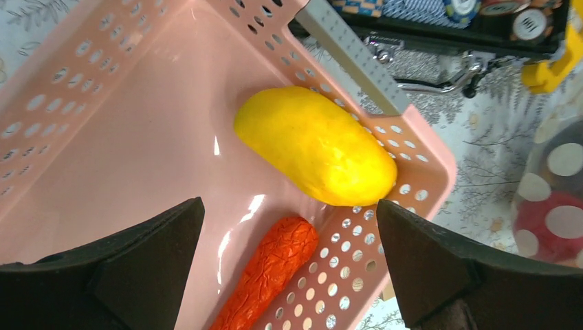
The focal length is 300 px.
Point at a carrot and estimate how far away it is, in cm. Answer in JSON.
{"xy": [268, 269], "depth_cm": 21.7}
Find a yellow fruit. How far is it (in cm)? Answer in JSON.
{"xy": [317, 144], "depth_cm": 18.6}
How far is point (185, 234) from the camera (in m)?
0.126
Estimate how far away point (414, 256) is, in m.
0.104
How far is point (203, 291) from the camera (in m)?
0.230
